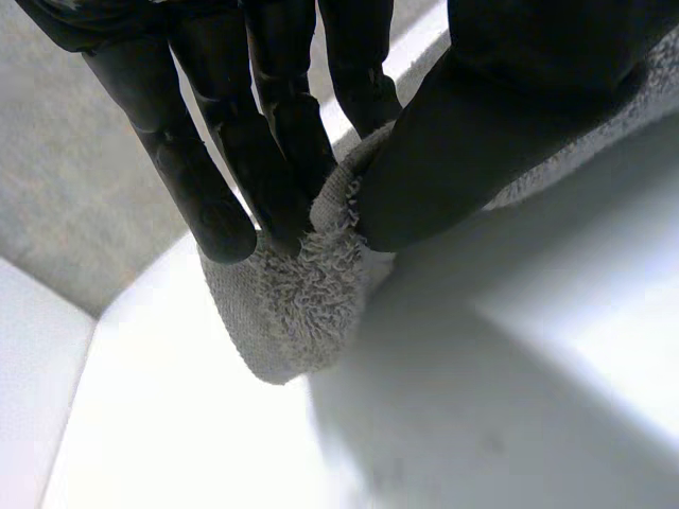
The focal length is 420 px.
Which is farther out, the spot at pixel (132, 248) or the spot at pixel (17, 439)? the spot at pixel (132, 248)
What distance separates the spot at pixel (139, 458) from the camera in m? about 0.310 meters
I'd like to know the distance between the spot at pixel (132, 248) and the spot at pixel (116, 229). Measure in m. about 0.037 meters
Tell me if the spot at pixel (116, 229) is farther away than the spot at pixel (23, 433). Write 1 for yes and 0 for no. 1
